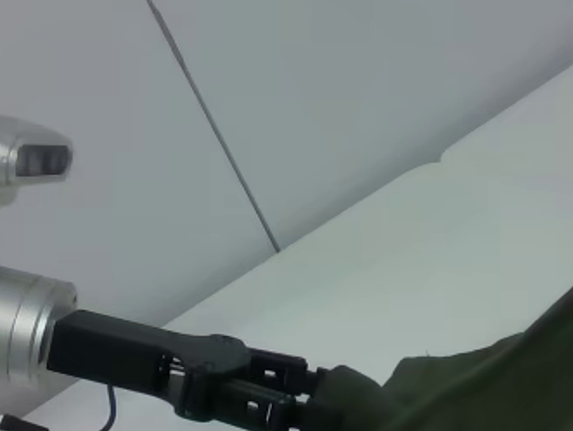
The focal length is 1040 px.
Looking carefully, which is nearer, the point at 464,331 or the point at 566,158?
the point at 464,331

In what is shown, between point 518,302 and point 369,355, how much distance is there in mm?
100

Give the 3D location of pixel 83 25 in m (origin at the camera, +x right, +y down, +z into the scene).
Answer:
(-0.162, -0.153, 0.847)

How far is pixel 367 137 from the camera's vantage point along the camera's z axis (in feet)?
3.144

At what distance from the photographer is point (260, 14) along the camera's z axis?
2.962 feet

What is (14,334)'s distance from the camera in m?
0.518

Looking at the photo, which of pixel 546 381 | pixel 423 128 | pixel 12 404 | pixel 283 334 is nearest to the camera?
pixel 546 381

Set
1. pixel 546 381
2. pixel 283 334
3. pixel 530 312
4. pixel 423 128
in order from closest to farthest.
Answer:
pixel 546 381, pixel 530 312, pixel 283 334, pixel 423 128

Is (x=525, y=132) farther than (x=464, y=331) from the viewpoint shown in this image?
Yes

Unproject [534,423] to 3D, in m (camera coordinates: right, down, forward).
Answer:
(0.118, 0.099, 0.500)

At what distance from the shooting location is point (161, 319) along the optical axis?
91.2cm

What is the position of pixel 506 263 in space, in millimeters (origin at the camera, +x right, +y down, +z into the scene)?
(145, 32, 693)

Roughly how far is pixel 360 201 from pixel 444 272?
244 millimetres

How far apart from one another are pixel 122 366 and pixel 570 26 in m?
0.657

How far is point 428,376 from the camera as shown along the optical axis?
602 millimetres

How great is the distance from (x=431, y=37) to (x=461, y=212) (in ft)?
0.735

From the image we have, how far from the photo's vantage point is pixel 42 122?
33.24 inches

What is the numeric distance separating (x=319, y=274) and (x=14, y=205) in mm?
251

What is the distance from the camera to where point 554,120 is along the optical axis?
88.9 centimetres

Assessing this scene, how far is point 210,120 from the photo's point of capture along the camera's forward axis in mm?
902

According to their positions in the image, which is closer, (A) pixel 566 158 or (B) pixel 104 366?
(B) pixel 104 366

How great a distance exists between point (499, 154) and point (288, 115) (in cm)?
18.7

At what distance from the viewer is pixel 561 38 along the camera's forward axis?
101.3 centimetres
